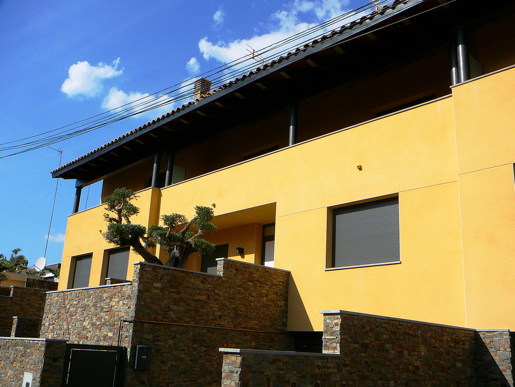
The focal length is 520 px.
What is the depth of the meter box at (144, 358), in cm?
894.2
